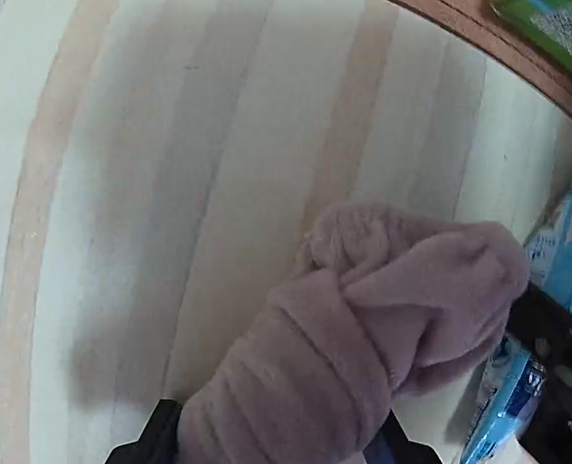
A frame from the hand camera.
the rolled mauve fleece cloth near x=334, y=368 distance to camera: 3.5 inches
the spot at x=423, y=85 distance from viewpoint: 5.1 inches
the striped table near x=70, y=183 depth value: 4.5 inches
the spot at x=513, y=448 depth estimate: 6.6 inches
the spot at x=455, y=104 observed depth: 5.2 inches
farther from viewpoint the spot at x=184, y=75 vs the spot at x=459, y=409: the spot at x=459, y=409
